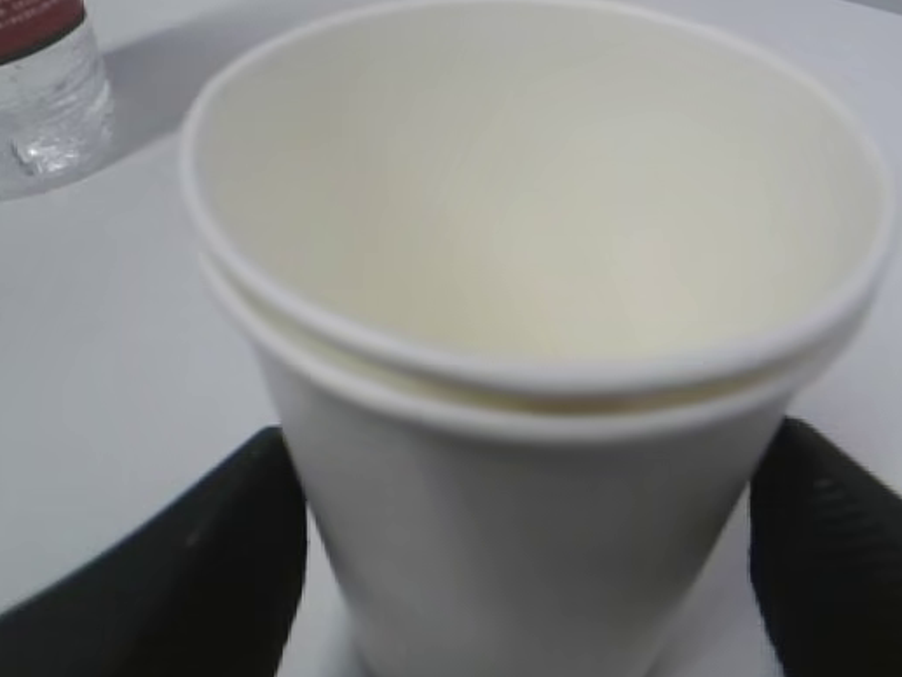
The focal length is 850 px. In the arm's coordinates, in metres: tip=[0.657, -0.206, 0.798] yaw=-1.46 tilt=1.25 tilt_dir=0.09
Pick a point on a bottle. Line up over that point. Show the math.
Bottle: at (42, 95)
Spot straight below the gripper: (514, 614)
Error right in the picture ≈ -0.123 m
Error up in the picture ≈ 0.133 m
Picture right, in the arm's axes = (cos(yaw), sin(yaw)) = (cos(-1.46), sin(-1.46)) = (0.111, -0.994)
Picture up, in the arm's axes = (-sin(yaw), cos(yaw)) = (0.994, 0.111)
Move = error right × picture right + error up × picture up = -0.123 × (0.111, -0.994) + 0.133 × (0.994, 0.111) = (0.119, 0.137) m
Target = tip + move = (0.657, -0.206) + (0.119, 0.137) = (0.776, -0.069) m
Distance to move = √(0.119² + 0.137²) = 0.181 m
Lined up already (within 0.02 m)? 0.181 ≥ 0.02, so no
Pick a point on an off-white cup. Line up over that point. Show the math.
Off-white cup: at (539, 248)
Spot straight below the gripper: (514, 614)
Error right in the picture ≈ 0.002 m
Error up in the picture ≈ 0.035 m
Picture right, in the arm's axes = (cos(yaw), sin(yaw)) = (cos(-1.46), sin(-1.46)) = (0.111, -0.994)
Picture up, in the arm's axes = (-sin(yaw), cos(yaw)) = (0.994, 0.111)
Move = error right × picture right + error up × picture up = 0.002 × (0.111, -0.994) + 0.035 × (0.994, 0.111) = (0.035, 0.002) m
Target = tip + move = (0.657, -0.206) + (0.035, 0.002) = (0.692, -0.204) m
Distance to move = √(0.035² + 0.002²) = 0.035 m
Lined up already (within 0.02 m)? 0.035 ≥ 0.02, so no
